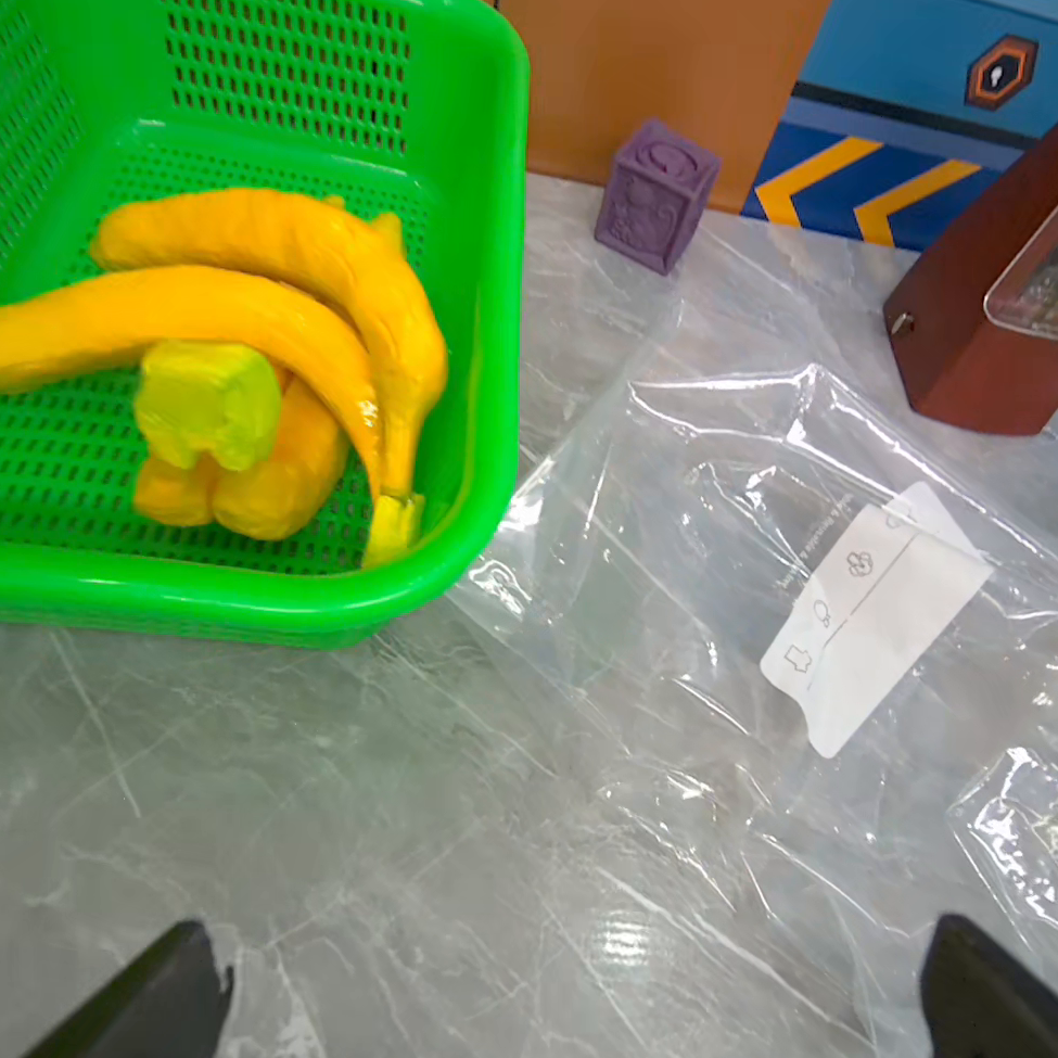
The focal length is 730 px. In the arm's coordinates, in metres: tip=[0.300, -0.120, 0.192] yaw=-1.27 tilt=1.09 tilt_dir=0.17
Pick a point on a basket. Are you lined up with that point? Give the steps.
Basket: pixel (498, 243)
Spot straight below the gripper: (444, 1035)
Gap right in the image ≈ -0.011 m (measured parallel to the ground, though from here the point appears right of the landing spot)
Gap up in the image ≈ 0.254 m
Image right, in the arm's axes = (cos(yaw), sin(yaw)) = (cos(-1.27), sin(-1.27)) = (0.296, -0.955)
Image up, in the arm's axes = (-sin(yaw), cos(yaw)) = (0.955, 0.296)
Move = gap right × image right + gap up × image up = -0.011 × (0.296, -0.955) + 0.254 × (0.955, 0.296) = (0.239, 0.086) m
New position = tip + move = (0.300, -0.120) + (0.239, 0.086) = (0.539, -0.034) m
Length of the move = √(0.239² + 0.086²) = 0.254 m
Lined up (within 0.02 m)? 0.254 ≥ 0.02, so no
